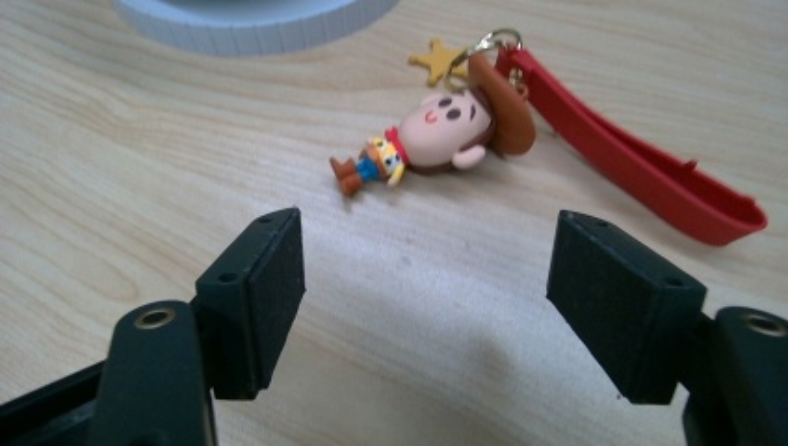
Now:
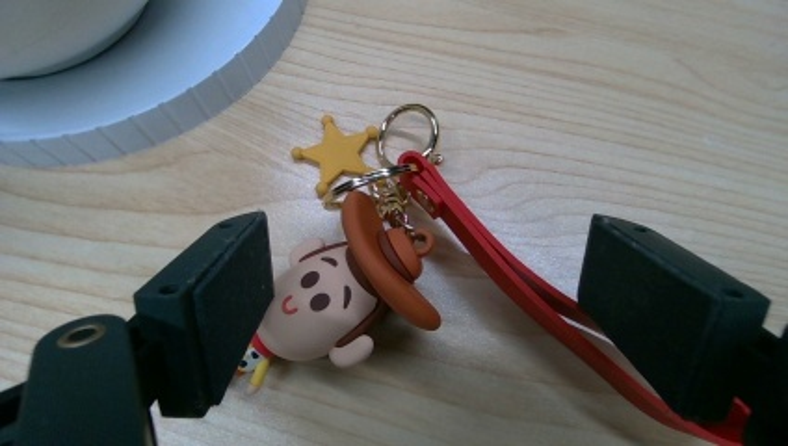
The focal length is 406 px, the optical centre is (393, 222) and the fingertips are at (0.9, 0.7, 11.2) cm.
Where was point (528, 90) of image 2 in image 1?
[582, 37]
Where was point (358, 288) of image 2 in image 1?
[480, 109]
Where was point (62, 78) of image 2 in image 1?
out of view
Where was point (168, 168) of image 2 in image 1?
[316, 62]
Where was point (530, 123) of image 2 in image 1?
[584, 57]
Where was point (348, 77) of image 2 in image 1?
[447, 20]
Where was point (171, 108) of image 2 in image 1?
[326, 18]
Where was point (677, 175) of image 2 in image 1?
[696, 95]
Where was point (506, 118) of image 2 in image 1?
[566, 52]
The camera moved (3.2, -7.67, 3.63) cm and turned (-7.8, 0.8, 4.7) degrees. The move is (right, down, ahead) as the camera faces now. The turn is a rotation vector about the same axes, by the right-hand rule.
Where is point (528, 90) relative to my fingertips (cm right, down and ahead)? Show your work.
In image 1: (582, 37)
Lens distortion: small
Corrected for the turn = (582, 37) rotated by (7.8, -0.8, -4.7) degrees = (570, -49)
Disparity in y = -49 - 90 = -139 px
Pixels from centre = -49 - 222 = -271 px
Depth = (focal length · move down - pixels from centre · move ahead) / disparity = (406 · (-7.67) - (-271) · 3.63) / (-139) = (-3114.02 - (-983.73)) / (-139) = -2130.29 / (-139) = 15.3 cm
Right of the camera = (x - centre x) · depth / focal length = (528 - 393) · 15.3 / 406 = 5.1 cm
Down from the camera = (y - centre y) · depth / focal length = (90 - 222) · 15.3 / 406 = -5.0 cm
Offset = (right, down, depth) - fingertips = (5.1, -5.0, 15.3) - (0.9, 0.7, 11.2) = (4.2, -5.7, 4.1) cm
Would the fingertips close on that exact spot? no
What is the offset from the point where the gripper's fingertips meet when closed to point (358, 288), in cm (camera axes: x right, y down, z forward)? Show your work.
In image 1: (480, 109)
Lens distortion: small
Corrected for the turn = (480, 109) rotated by (7.8, -0.8, -4.7) degrees = (466, 40)
Disparity in y = 40 - 288 = -248 px
Pixels from centre = 40 - 222 = -182 px
Depth = (focal length · move down - pixels from centre · move ahead) / disparity = (406 · (-7.67) - (-182) · 3.63) / (-248) = (-3114.02 - (-660.66)) / (-248) = -2453.36 / (-248) = 9.9 cm
Right of the camera = (x - centre x) · depth / focal length = (358 - 393) · 9.9 / 406 = -0.9 cm
Down from the camera = (y - centre y) · depth / focal length = (288 - 222) · 9.9 / 406 = 1.6 cm
Offset = (right, down, depth) - fingertips = (-0.9, 1.6, 9.9) - (0.9, 0.7, 11.2) = (-1.8, 0.9, -1.3) cm
Would the fingertips close on that exact spot? yes
